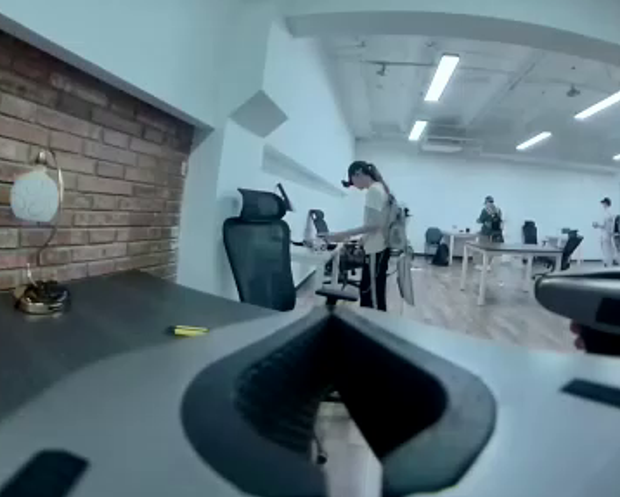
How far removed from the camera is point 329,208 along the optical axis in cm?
452.3

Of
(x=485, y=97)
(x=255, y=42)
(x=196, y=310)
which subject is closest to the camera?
(x=196, y=310)

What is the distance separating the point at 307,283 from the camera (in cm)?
382.9

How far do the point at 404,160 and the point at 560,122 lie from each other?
3.276 m

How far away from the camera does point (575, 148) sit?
12.562 feet

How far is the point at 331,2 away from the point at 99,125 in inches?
48.99

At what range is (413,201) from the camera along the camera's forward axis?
5.013 m

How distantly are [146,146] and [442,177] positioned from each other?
206.62 inches

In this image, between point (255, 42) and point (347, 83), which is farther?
point (347, 83)

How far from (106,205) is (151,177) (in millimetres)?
238

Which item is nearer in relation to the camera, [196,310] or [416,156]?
[196,310]

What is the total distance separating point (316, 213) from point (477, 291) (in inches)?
105.83

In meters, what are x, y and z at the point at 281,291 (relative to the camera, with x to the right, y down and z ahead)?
(-0.153, 0.234, 1.438)

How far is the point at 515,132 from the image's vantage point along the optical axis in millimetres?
4109

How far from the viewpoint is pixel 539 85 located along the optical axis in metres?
2.389

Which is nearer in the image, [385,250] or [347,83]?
[385,250]

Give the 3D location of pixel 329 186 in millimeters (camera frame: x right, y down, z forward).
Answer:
(290, -913, 3759)

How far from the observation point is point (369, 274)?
203.8 cm

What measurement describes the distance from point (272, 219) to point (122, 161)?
77.9 cm

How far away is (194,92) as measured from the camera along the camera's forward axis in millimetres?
920

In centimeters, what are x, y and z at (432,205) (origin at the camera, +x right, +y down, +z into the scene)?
(249.2, -81.1, 493.6)

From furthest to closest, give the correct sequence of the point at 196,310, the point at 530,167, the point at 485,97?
the point at 530,167
the point at 485,97
the point at 196,310

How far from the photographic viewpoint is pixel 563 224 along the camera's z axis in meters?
4.348
